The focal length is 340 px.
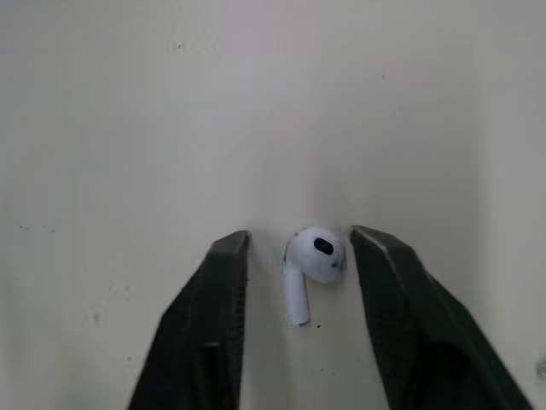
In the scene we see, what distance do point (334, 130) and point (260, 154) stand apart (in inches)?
0.93

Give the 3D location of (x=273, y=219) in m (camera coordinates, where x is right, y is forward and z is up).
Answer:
(0.000, 0.103, -0.004)

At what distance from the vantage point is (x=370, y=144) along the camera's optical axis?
0.329 feet

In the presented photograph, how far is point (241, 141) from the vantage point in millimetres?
103

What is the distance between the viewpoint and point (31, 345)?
11.4 cm

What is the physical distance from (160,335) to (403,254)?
5.5 centimetres

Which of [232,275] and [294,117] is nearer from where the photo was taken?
[232,275]

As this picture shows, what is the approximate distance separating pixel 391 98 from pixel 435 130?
16mm

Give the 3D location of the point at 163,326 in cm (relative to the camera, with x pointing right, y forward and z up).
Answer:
(-2.2, 6.7, -2.4)

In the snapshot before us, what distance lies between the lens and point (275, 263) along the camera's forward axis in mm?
103

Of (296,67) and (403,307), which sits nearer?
(403,307)

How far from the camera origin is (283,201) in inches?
4.04

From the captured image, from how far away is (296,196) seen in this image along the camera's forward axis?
10.2 cm

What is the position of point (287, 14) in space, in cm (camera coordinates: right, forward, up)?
(0.4, 9.8, 5.7)

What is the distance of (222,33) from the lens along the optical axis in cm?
10.0

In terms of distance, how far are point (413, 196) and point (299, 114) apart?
42 mm

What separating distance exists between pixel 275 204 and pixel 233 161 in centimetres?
1.9

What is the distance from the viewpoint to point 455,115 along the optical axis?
0.098 meters

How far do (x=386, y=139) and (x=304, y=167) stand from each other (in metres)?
0.026

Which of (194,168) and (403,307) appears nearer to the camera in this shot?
(403,307)

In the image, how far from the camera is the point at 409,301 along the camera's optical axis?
0.065 meters
